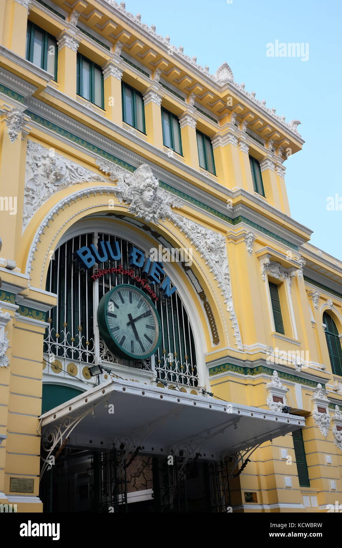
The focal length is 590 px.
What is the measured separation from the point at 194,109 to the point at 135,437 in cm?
1301

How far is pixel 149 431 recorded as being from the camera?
1422 cm

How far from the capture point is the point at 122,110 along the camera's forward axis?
1978cm

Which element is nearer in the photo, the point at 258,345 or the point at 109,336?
the point at 109,336

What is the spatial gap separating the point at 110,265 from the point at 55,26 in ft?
25.1

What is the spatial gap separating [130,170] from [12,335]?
7529mm

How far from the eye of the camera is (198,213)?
802 inches

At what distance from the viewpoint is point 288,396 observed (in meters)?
19.8

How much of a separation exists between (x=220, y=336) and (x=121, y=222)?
4891mm

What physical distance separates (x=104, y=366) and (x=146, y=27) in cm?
1210

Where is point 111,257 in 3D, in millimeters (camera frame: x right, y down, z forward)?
(-1765, -484, 17438)

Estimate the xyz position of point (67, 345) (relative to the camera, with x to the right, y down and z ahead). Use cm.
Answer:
(-267, 184, 1521)

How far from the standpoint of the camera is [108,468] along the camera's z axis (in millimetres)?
14922

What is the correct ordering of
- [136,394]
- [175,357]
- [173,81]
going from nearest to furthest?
[136,394] < [175,357] < [173,81]

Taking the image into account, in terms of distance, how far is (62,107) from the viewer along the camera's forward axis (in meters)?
16.7

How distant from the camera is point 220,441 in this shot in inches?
639

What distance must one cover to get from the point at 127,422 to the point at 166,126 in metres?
11.7

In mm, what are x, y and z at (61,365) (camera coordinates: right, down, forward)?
(-2744, 2297, 14852)

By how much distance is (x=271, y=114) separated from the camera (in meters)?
24.7

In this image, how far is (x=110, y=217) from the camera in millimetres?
17906

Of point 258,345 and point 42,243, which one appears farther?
point 258,345

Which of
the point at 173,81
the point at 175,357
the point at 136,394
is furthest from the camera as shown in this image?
the point at 173,81

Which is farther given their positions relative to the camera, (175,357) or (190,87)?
(190,87)
